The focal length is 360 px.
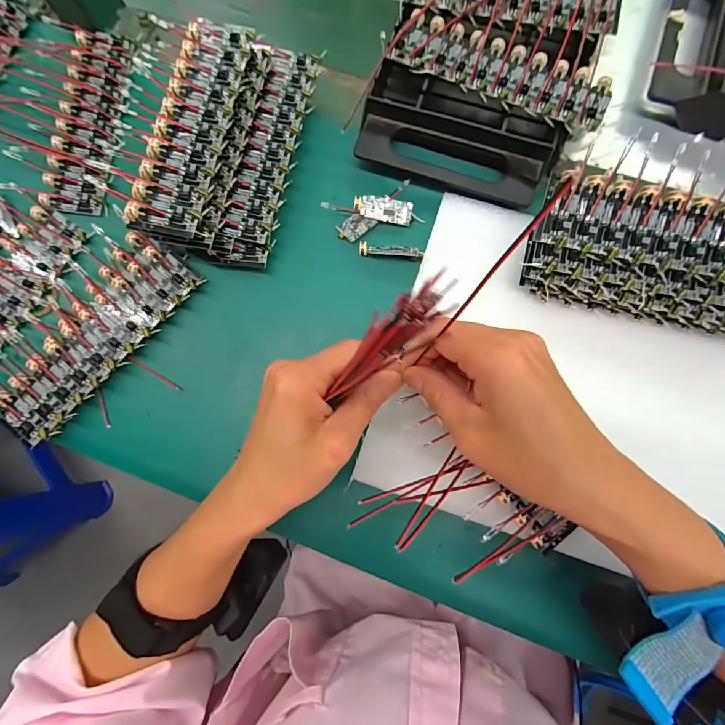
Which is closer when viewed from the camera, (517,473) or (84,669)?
(517,473)

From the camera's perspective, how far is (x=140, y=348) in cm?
26.1

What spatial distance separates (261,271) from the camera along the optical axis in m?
0.27

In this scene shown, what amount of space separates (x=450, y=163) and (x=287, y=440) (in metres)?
0.23

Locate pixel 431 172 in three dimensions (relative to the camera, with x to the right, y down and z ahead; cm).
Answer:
(5.2, -14.3, 27.3)

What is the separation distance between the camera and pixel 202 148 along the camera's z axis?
243 mm

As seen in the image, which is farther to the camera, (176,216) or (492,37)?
(492,37)

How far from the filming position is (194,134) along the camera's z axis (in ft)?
0.80

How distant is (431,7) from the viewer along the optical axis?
0.27 metres

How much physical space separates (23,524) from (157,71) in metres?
1.12

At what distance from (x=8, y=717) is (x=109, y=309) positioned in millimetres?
235

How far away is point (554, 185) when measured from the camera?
225mm

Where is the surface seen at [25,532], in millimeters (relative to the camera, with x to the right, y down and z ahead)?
(-836, 422, 901)

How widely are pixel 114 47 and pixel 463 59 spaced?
28.4 centimetres

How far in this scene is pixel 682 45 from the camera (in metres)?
0.28

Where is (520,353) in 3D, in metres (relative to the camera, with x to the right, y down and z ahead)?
(0.063, -0.004, 0.144)

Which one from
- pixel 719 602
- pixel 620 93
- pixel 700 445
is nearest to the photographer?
pixel 719 602

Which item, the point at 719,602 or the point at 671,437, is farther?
the point at 671,437

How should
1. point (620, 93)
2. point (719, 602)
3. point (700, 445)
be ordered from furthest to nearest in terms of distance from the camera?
point (620, 93)
point (700, 445)
point (719, 602)

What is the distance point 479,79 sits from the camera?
9.97 inches

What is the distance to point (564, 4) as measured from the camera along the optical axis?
26.2cm

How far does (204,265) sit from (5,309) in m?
0.15

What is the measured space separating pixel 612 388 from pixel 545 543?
118mm
